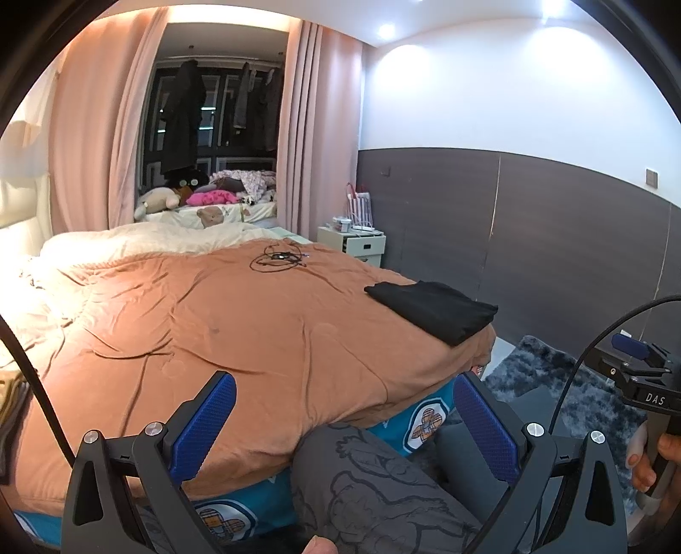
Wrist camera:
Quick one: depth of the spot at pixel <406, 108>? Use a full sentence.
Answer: The spot at pixel <406, 108> is at a depth of 163.7 cm.
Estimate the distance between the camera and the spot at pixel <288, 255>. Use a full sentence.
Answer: Judging by eye, the spot at pixel <288, 255> is 116.5 cm from the camera.
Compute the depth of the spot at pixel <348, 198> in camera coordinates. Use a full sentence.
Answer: The z-distance from the camera to the spot at pixel <348, 198> is 212.2 cm.
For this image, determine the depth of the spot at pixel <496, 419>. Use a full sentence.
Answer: From where the picture was taken, the spot at pixel <496, 419> is about 7.1 cm away.
